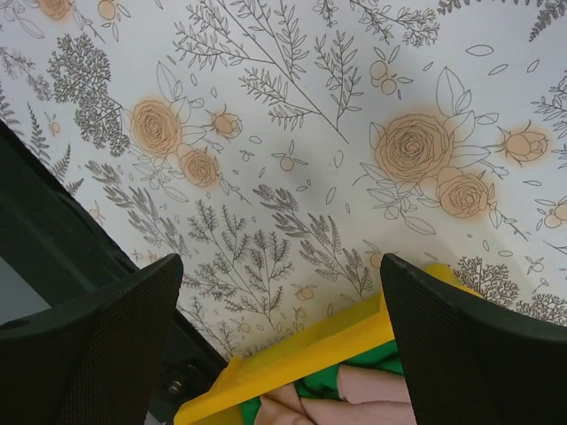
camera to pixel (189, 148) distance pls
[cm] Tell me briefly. Roughly 24.2 centimeters from the viewpoint.
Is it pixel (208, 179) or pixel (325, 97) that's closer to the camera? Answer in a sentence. It looks like pixel (325, 97) is nearer.
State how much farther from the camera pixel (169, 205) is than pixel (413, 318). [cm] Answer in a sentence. The gap is 15.4 centimeters.
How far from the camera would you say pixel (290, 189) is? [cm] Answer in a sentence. The camera is 23.3 centimeters from pixel (290, 189).
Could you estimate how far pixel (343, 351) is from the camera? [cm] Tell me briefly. 19.4 centimeters or so.
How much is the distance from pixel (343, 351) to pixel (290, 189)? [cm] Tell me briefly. Approximately 10.5 centimeters.
